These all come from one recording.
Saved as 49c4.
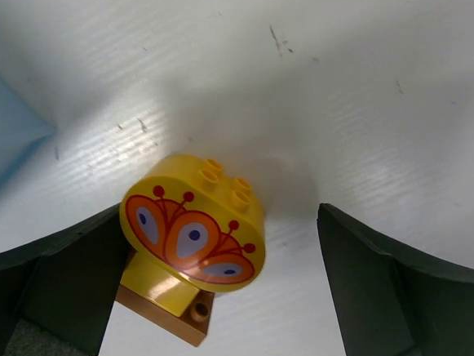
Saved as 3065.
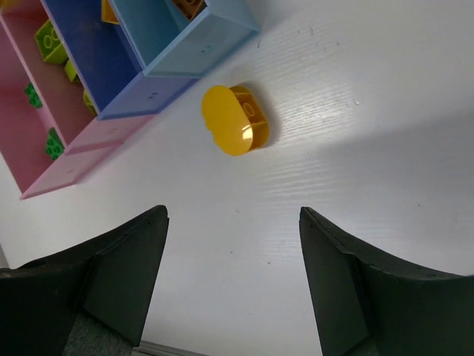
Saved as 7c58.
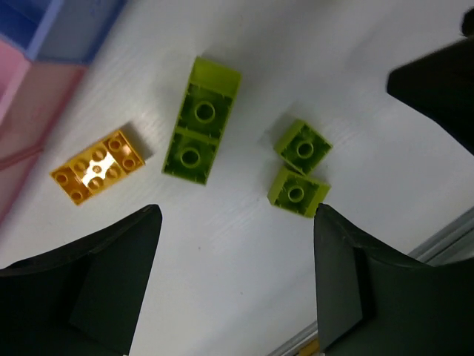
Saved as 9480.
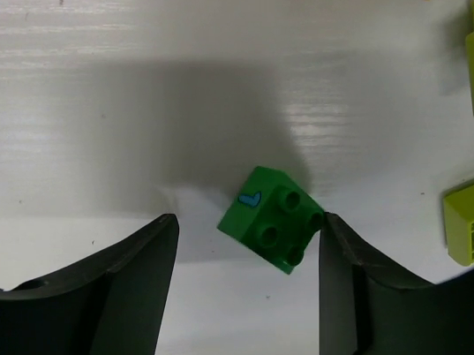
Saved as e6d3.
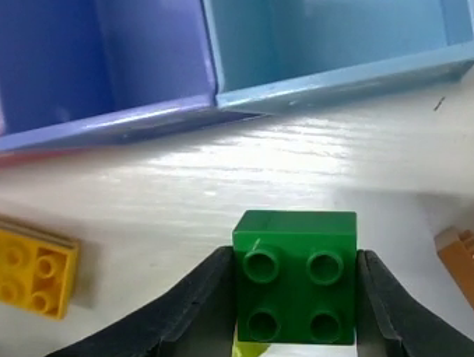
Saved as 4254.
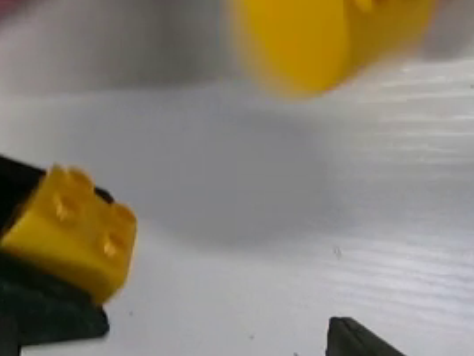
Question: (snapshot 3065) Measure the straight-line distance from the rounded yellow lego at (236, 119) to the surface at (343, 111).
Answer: Just about 8.7 centimetres.

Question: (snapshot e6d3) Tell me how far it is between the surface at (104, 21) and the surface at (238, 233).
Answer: Estimated: 14.6 centimetres.

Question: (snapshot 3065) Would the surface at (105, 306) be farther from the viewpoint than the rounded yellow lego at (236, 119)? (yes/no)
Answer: No.

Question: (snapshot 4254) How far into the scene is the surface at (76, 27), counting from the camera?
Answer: Estimated at 28.6 centimetres.

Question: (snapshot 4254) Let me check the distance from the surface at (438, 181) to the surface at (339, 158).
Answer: approx 3.4 centimetres

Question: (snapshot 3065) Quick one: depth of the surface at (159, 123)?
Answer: I'd estimate 32.8 centimetres.

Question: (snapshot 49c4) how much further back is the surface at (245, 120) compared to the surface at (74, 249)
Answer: Approximately 4.5 centimetres.

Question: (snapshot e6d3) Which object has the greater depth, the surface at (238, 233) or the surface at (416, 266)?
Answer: The surface at (416, 266) is farther.

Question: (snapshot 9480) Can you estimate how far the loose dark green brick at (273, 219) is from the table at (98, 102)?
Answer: I get 7.7 centimetres.

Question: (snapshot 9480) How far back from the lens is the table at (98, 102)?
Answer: I'd estimate 12.3 centimetres.

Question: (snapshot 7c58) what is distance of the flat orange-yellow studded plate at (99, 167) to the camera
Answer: 21.2 centimetres, roughly.

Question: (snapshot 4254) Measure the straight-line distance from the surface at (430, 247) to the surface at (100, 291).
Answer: Looks like 10.6 centimetres.

